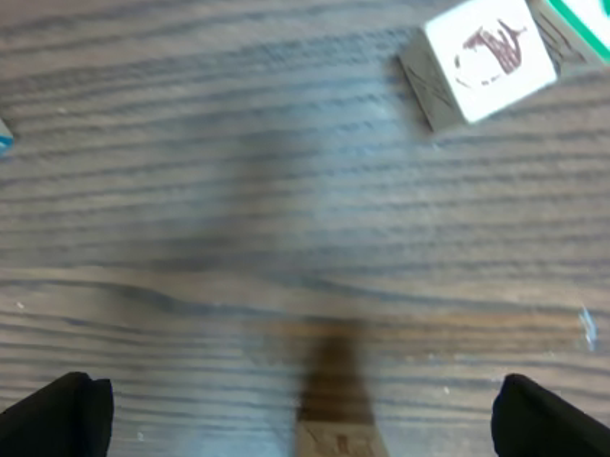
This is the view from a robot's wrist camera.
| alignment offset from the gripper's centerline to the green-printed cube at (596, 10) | right 0.088 metres, up 0.071 metres |
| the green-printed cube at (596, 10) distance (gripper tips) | 0.136 metres |
